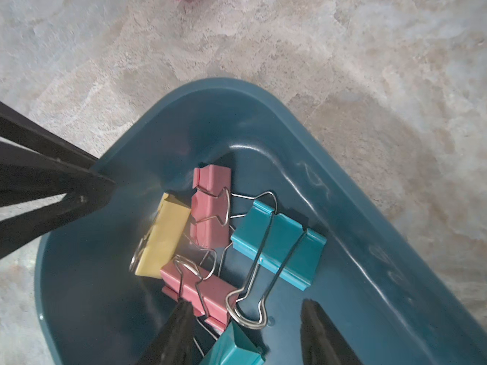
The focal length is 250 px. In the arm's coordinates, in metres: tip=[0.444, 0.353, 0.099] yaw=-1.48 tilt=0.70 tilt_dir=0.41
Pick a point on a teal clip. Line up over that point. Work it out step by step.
Teal clip: at (233, 353)
Where the gripper would land: (275, 275)
Offset right in the image ≈ -0.024 m
Offset up in the image ≈ -0.039 m
Image right, in the arm's axes = (cos(yaw), sin(yaw)) = (cos(-1.48), sin(-1.48)) = (0.091, -0.996)
Image up, in the arm's axes = (-sin(yaw), cos(yaw)) = (0.996, 0.091)
Move = offset right × image right + offset up × image up = -0.024 × (0.091, -0.996) + (-0.039) × (0.996, 0.091) = (-0.041, 0.020) m
Target = tip + move = (0.444, 0.353) + (-0.041, 0.020) = (0.403, 0.373) m
Distance to move = √((-0.041)² + 0.020²) = 0.046 m
Lined up before moving (within 0.02 m)? 0.046 ≥ 0.02, so no
